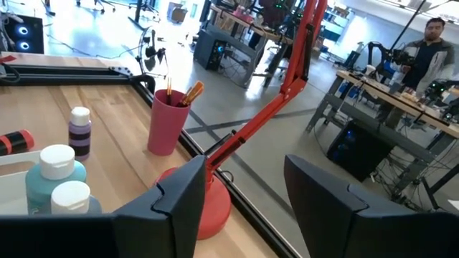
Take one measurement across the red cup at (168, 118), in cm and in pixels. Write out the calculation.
Physical size ≈ 14.1 cm
Opposite edges: (162, 155), (174, 90)
Size in pixels = √((174 − 162)² + (155 − 90)²) = 66 px
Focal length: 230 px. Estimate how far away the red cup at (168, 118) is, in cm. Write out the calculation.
Depth = focal length × physical size ÷ size in pixels = 230 × 14.1 ÷ 66 = 49.1 cm
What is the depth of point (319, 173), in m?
0.085
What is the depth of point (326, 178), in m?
0.080
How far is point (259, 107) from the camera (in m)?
3.150
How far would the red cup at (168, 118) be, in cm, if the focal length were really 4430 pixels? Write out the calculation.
Depth = focal length × physical size ÷ size in pixels = 4430 × 14.1 ÷ 66 = 946.4 cm
